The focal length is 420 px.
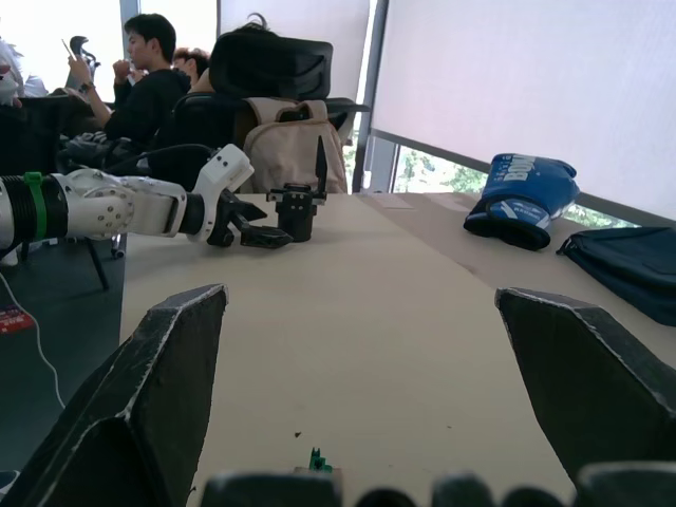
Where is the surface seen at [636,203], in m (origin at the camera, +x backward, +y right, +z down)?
(-0.837, 0.591, -0.089)

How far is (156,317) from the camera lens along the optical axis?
0.074 metres

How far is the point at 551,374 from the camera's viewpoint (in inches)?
3.21

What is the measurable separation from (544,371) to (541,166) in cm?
77.0

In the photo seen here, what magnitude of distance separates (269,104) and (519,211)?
56.8 centimetres

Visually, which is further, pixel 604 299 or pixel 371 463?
pixel 604 299

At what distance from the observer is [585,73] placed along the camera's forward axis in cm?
94.7

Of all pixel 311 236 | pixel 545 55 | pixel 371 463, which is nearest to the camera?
pixel 371 463

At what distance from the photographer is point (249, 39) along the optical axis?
929mm

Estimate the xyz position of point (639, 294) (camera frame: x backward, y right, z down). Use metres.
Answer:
(-0.491, 0.351, 0.055)

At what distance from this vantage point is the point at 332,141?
0.979 m

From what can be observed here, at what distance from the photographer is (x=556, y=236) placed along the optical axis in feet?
2.359

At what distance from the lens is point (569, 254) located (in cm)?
62.7

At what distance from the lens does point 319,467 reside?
0.750ft

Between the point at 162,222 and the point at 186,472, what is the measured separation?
42.9 centimetres

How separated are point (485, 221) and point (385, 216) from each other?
16.5 centimetres

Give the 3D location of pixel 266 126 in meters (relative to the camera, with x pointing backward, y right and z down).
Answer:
(-0.877, -0.159, -0.256)

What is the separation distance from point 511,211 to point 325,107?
1.711 ft

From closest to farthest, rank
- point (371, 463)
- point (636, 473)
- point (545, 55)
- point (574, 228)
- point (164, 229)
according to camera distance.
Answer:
point (636, 473)
point (371, 463)
point (164, 229)
point (574, 228)
point (545, 55)

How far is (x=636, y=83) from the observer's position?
0.855m

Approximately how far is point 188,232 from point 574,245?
1.796 ft

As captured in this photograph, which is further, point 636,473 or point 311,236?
point 311,236

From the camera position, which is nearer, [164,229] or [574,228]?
[164,229]
